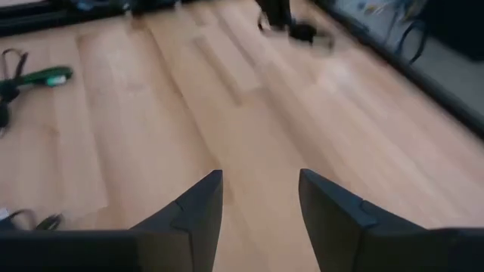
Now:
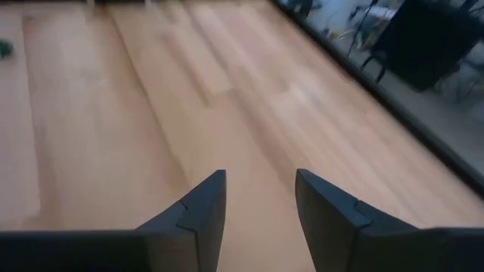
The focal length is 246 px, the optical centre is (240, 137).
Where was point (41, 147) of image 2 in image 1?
[102, 153]
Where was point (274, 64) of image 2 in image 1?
[302, 56]
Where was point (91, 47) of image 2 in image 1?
[133, 59]
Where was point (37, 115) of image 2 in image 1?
[96, 125]
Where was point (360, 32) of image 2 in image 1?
[403, 2]
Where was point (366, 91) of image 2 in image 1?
[401, 75]
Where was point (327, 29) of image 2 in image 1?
[362, 3]
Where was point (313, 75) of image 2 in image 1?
[343, 63]
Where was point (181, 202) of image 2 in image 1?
on the gripper
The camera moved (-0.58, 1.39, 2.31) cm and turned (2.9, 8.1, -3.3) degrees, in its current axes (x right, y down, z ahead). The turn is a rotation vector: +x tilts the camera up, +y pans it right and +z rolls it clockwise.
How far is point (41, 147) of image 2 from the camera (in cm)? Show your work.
Match in image 1: (102, 153)
Lens distortion: small
Without the rotation = (102, 153) rotated by (-2.9, -8.1, 3.3) degrees = (50, 158)
Shift in y = 158 - 147 = 11 px
Pixels from centre = 158 - 137 = 21 px
Depth = (focal length * move down - pixels from centre * move ahead) / shift = (246 * 1.39 - 21 * 2.31) / 11 = (341.94 - 48.51) / 11 = 293.43 / 11 = 26.7 cm
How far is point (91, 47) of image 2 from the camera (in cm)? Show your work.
Match in image 1: (133, 59)
Lens distortion: small
Without the rotation = (133, 59) rotated by (-2.9, -8.1, 3.3) degrees = (96, 60)
Shift in y = 60 - 47 = 13 px
Pixels from centre = 60 - 137 = -77 px
Depth = (focal length * move down - pixels from centre * move ahead) / shift = (246 * 1.39 - (-77) * 2.31) / 13 = (341.94 - (-177.87)) / 13 = 519.81 / 13 = 40.0 cm
